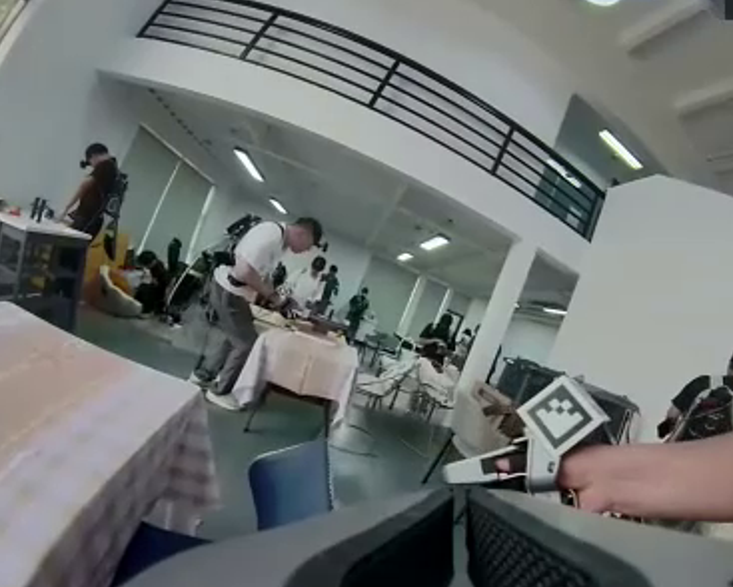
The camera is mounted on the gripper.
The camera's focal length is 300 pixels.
Need to know if the spot at pixel column 542, row 164 is further from the camera than the spot at pixel column 244, row 504. Write 1 for yes and 0 for no.

1

Give an estimate of the distance between the spot at pixel column 264, row 90 and the spot at pixel column 542, row 164.

3.09 metres.

Give me the range from the camera to the spot at pixel column 264, row 90.

2.97 metres.

Check which of the spot at pixel column 636, row 496 and the spot at pixel column 348, row 98 is farther from the camera.

The spot at pixel column 348, row 98.

Depth of the spot at pixel column 718, row 500 from the viewer?

0.12 metres.

What is the depth value of the spot at pixel column 374, row 128?

2.99 metres.

How distant is the spot at pixel column 374, row 128 from the spot at pixel column 636, row 496?

3.38 metres.

